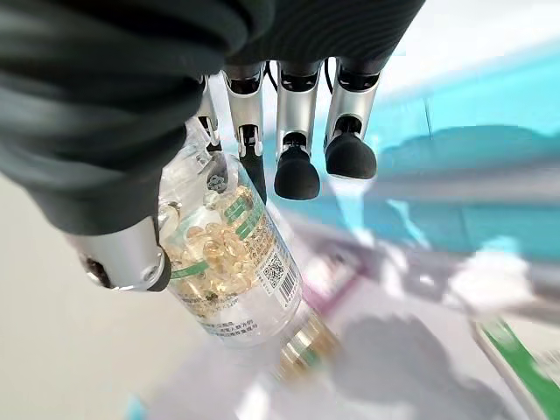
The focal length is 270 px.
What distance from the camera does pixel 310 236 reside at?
18.08 inches

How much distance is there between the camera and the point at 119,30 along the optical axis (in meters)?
0.032

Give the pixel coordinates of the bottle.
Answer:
[233,262]
